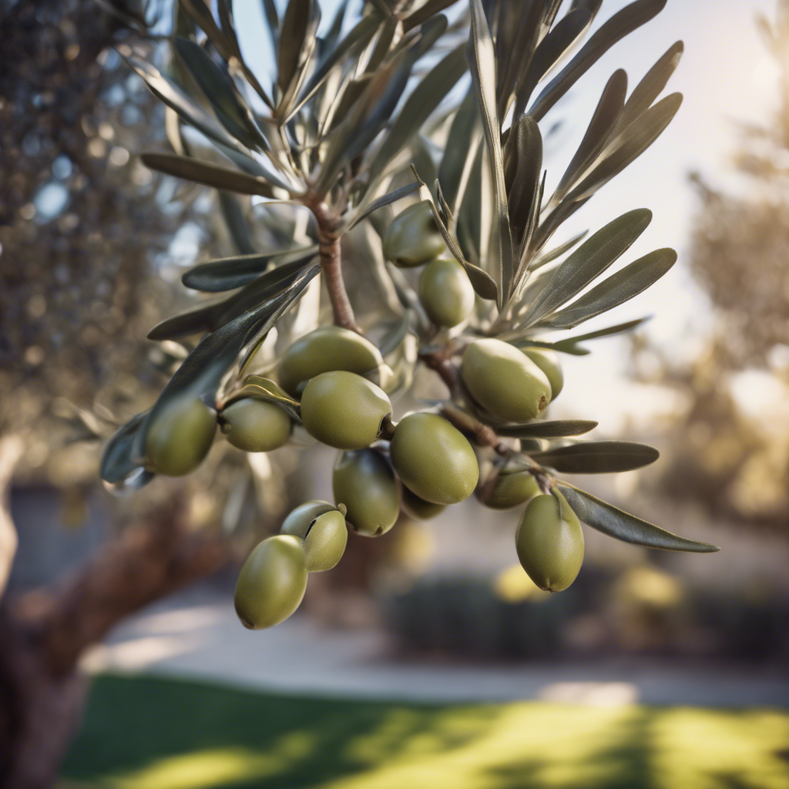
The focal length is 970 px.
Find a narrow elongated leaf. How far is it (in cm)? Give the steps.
Pixel: (221, 353)
Opposite edges: (132, 449), (319, 266)
Apparent size = √((319 - 132)² + (449 - 266)²) = 262 px
True size ≈ 5.6 cm
Depth = focal length · true size / apparent size = 970 · 5.6 / 262 = 20.7 cm
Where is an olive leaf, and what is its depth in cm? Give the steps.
Pixel: (626, 525)
Opposite edges: (559, 488), (718, 550)
Apparent size = √((718 - 559)² + (550 - 488)²) = 171 px
True size ≈ 3.7 cm
Depth = focal length · true size / apparent size = 970 · 3.7 / 171 = 21.0 cm
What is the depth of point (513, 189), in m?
0.212
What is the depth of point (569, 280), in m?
0.219
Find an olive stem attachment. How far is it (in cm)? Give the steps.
Pixel: (331, 263)
Opposite edges: (314, 196), (352, 330)
Apparent size = √((352 - 314)² + (330 - 196)²) = 139 px
True size ≈ 3.3 cm
Depth = focal length · true size / apparent size = 970 · 3.3 / 139 = 23.0 cm
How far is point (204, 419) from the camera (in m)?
0.205
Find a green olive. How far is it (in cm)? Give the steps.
Pixel: (326, 356)
Opposite edges: (276, 367), (373, 345)
Apparent size = √((373 - 276)² + (367 - 345)²) = 99 px
True size ≈ 2.2 cm
Depth = focal length · true size / apparent size = 970 · 2.2 / 99 = 21.6 cm
